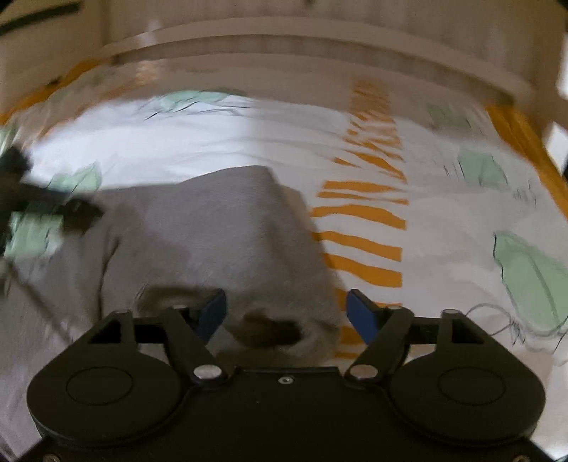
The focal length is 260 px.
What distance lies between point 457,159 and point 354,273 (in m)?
0.34

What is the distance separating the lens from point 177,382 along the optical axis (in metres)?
0.05

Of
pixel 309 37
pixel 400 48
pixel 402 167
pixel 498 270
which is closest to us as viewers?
pixel 498 270

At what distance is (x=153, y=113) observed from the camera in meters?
0.50

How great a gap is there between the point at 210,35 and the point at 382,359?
105.3 centimetres

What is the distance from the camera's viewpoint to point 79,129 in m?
0.47

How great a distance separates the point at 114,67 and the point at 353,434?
4.326ft

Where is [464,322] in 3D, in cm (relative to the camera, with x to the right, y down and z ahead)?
(6.3, 3.1, 7.5)

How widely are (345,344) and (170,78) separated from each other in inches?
38.21

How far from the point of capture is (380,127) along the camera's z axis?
0.45m

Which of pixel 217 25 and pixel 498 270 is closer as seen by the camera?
pixel 498 270

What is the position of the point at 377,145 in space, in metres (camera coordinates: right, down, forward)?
(0.143, -0.140, 0.385)

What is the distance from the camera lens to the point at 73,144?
39.0 centimetres

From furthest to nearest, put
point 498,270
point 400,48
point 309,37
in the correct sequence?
point 309,37, point 400,48, point 498,270

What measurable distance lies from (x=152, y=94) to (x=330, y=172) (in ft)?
2.19

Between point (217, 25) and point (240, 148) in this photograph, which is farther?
point (217, 25)

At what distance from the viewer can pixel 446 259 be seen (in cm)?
21.0

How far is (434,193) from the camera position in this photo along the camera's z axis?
0.28m

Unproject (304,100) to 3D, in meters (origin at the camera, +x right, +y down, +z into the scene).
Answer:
(0.038, -0.301, 0.537)

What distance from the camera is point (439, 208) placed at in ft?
0.85

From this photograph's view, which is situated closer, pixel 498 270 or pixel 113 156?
pixel 498 270

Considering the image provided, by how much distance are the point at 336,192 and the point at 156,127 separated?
33.9 centimetres

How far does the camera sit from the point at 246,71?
702 millimetres
